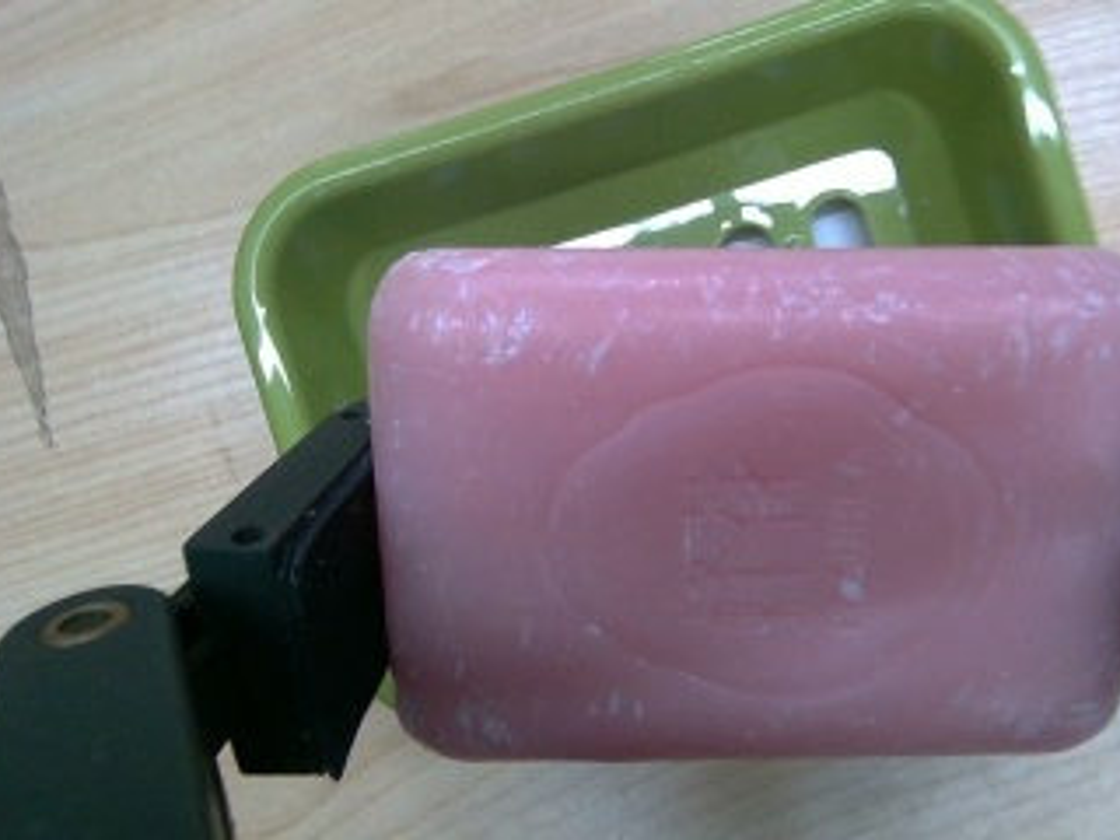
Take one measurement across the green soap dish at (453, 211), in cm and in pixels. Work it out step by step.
Physical size ≈ 12.8 cm
Edges: (236, 305), (1054, 96)
Size in the image = √((1054 - 236)² + (305 - 96)²) = 844 px
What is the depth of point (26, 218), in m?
0.157
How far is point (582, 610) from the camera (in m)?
0.073
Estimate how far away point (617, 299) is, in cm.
6.8
